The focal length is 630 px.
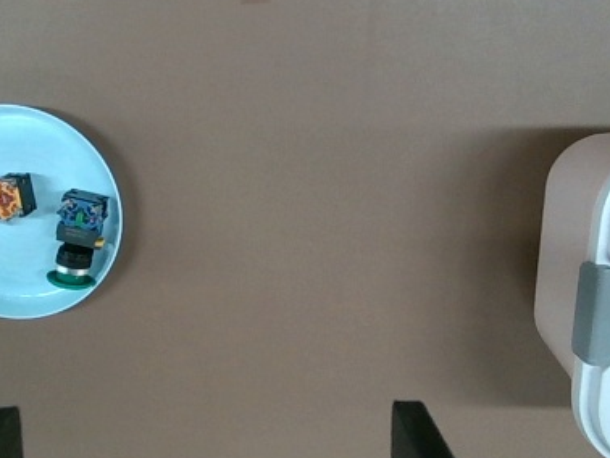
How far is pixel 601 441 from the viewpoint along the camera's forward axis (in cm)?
43.5

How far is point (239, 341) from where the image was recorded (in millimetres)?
564

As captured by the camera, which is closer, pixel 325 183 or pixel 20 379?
pixel 325 183

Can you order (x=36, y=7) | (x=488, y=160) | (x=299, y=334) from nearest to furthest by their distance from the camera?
(x=36, y=7)
(x=488, y=160)
(x=299, y=334)

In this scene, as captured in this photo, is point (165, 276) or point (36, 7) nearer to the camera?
point (36, 7)

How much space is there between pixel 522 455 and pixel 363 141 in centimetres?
33.4

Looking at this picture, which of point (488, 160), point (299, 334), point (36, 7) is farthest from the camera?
point (299, 334)

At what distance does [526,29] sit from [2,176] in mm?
445

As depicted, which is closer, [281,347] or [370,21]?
[370,21]

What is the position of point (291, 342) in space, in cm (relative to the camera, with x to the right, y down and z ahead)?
(-1.3, 10.0, 56.8)

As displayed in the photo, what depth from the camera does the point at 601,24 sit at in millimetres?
506

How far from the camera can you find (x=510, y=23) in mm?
501

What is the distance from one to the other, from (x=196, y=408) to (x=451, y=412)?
0.23 meters

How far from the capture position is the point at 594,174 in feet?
1.39

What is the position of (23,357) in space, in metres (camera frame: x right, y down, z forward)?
(-0.256, 0.117, 0.556)

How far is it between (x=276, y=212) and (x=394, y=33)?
175 mm

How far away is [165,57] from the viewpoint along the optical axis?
0.49 meters

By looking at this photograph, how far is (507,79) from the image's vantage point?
0.51 metres

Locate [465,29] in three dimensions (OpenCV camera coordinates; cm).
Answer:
(12.8, -15.9, 50.0)

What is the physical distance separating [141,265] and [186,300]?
0.166 ft

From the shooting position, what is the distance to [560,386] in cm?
59.7

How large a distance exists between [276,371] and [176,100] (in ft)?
0.84

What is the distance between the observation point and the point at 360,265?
55.1 centimetres
